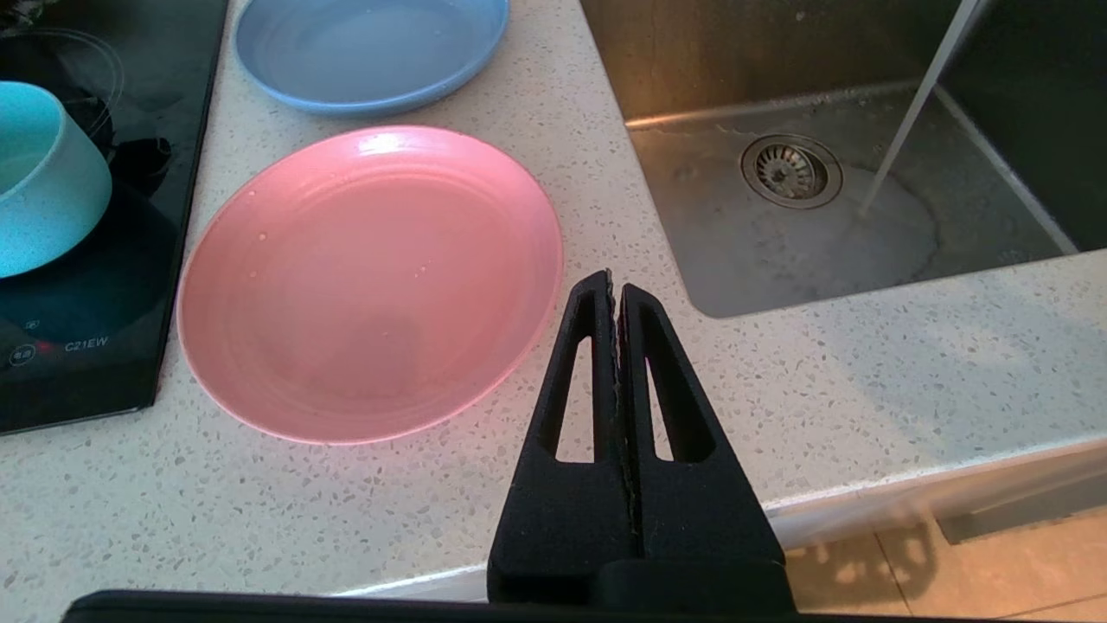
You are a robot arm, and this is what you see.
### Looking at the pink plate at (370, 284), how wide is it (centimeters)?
19.7

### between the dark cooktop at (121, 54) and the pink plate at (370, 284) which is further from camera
dark cooktop

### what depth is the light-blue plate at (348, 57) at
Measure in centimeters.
42.3

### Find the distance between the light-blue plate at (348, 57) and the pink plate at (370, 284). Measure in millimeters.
215

